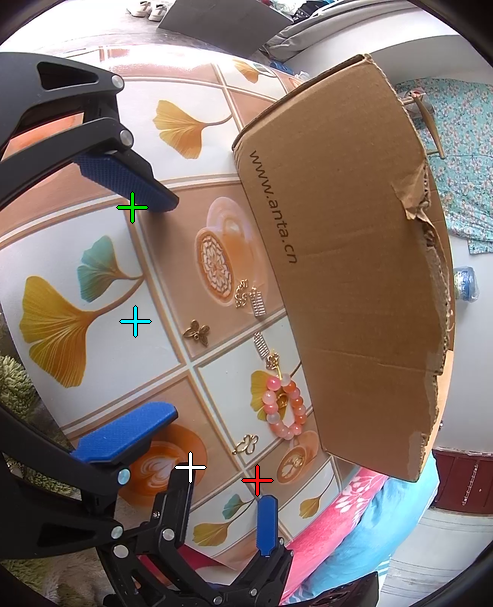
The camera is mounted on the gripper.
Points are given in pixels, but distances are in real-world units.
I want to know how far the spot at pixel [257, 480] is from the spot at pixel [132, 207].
Close to 8.3 inches.

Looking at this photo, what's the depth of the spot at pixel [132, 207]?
Somewhere near 4.0 inches.

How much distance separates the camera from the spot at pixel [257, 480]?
I'd say 5.9 inches.

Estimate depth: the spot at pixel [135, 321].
Close to 4.1 inches.

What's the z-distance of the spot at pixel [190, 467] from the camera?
Estimated at 4.4 inches.

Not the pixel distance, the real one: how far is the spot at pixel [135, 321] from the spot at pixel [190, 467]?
Around 3.6 inches, point to point.

